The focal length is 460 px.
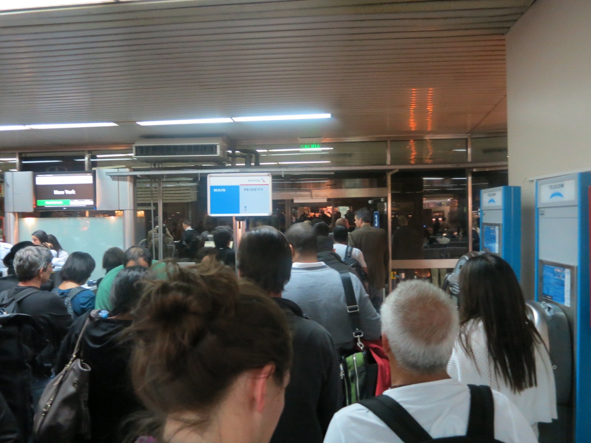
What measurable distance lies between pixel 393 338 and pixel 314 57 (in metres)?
2.93

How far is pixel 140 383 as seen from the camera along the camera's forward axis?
875 millimetres

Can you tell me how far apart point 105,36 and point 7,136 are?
4.71 m

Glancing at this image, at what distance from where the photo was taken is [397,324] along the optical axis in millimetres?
1476

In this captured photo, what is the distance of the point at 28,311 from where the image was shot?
126 inches

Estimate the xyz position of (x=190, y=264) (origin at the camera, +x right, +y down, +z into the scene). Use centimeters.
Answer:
(-23, 9, 99)

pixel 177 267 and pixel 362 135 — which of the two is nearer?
pixel 177 267

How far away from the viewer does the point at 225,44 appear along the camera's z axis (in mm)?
3514

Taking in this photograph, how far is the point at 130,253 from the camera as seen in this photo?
4.18 metres

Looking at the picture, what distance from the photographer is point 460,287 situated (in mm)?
2252

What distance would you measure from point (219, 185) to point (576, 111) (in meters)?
4.30

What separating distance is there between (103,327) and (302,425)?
43.9 inches

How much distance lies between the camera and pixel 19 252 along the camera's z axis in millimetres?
3463

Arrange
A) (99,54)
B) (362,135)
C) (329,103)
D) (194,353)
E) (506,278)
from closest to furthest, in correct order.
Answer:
(194,353) → (506,278) → (99,54) → (329,103) → (362,135)

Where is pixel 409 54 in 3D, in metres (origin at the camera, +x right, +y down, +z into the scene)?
(0.95, -1.39, 3.79)

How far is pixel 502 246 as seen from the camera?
3287 millimetres

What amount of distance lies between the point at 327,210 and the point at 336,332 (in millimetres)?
4850

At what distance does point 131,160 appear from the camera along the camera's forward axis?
8180 millimetres

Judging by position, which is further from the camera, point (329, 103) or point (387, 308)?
point (329, 103)

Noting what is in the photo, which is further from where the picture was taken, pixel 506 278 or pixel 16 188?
pixel 16 188

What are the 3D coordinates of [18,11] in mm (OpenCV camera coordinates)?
(-1783, -1350, 2941)

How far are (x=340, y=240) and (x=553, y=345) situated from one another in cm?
324

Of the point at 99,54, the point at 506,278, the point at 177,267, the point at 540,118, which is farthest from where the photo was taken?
the point at 99,54
